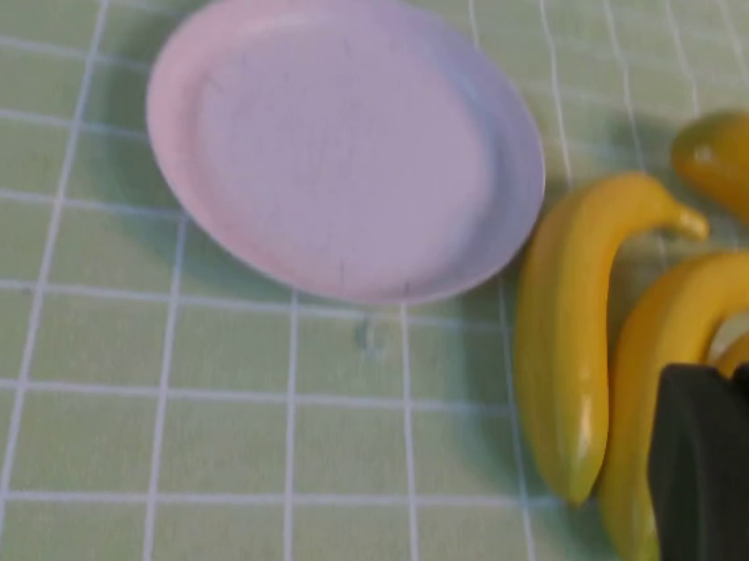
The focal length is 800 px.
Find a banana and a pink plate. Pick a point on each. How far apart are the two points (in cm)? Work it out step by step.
Banana: pixel (564, 275), depth: about 34.0 cm
Pink plate: pixel (335, 134), depth: about 37.9 cm
Difference across the image: about 12.1 cm
Depth difference = 37.9 - 34.0 = 3.9 cm
Distance = sqrt(difference across the image^2 + depth difference^2) = sqrt(12.1^2 + 3.9^2) = 12.7 cm
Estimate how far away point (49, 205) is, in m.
0.320
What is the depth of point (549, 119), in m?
0.433
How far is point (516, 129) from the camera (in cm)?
40.6
